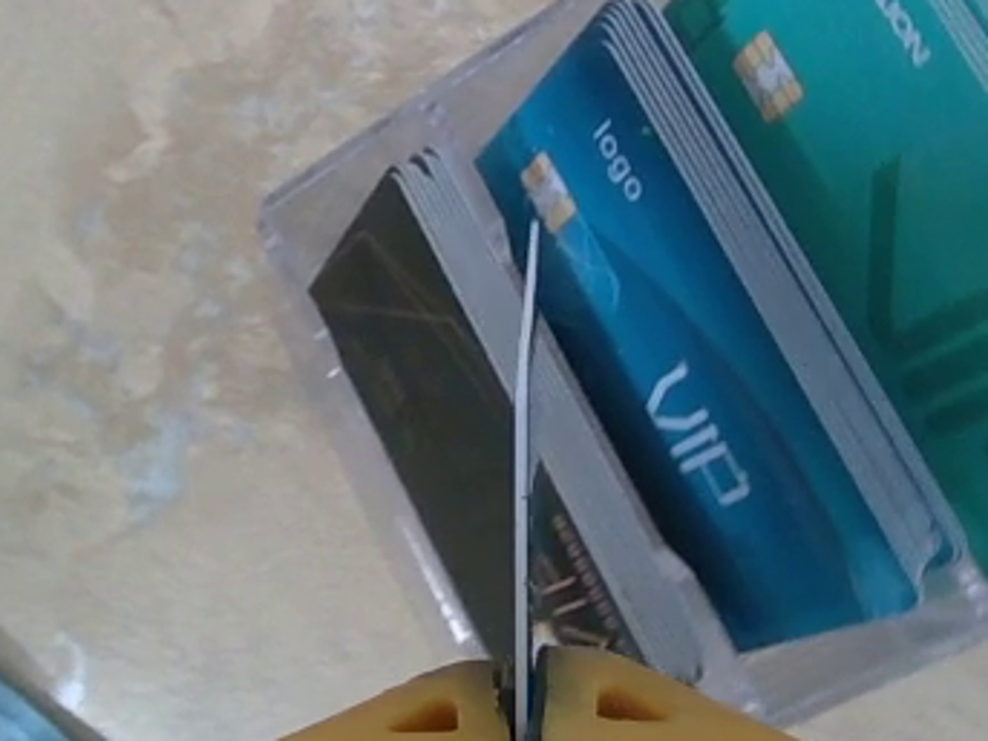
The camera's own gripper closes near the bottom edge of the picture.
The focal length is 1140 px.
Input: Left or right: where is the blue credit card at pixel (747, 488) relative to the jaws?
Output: right
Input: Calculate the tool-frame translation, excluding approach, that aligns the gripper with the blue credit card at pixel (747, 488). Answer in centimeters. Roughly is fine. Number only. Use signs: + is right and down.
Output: 3, 2
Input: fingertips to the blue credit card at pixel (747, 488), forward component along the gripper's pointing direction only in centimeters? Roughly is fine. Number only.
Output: 6
